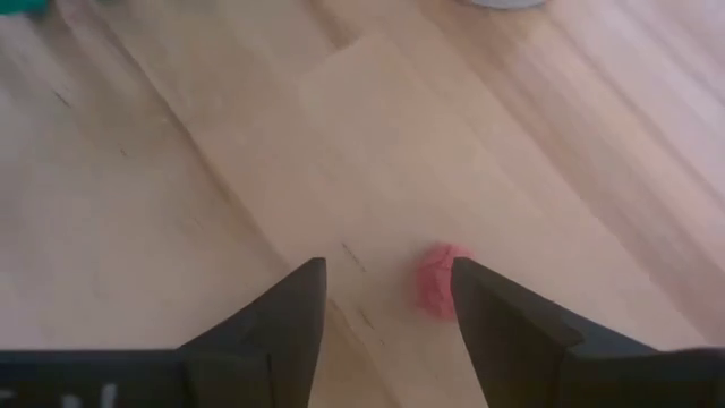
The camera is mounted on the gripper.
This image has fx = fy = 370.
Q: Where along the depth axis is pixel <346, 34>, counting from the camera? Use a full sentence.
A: Pixel <346, 34> has a depth from the camera of 16.0 cm.
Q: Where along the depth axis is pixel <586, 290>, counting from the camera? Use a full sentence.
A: Pixel <586, 290> has a depth from the camera of 14.6 cm.
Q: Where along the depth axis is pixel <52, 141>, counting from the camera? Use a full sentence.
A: Pixel <52, 141> has a depth from the camera of 14.0 cm.
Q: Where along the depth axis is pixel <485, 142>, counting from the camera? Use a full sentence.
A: Pixel <485, 142> has a depth from the camera of 15.5 cm.
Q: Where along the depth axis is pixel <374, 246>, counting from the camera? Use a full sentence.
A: Pixel <374, 246> has a depth from the camera of 14.2 cm.
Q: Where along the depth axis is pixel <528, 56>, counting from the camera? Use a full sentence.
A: Pixel <528, 56> has a depth from the camera of 16.6 cm.
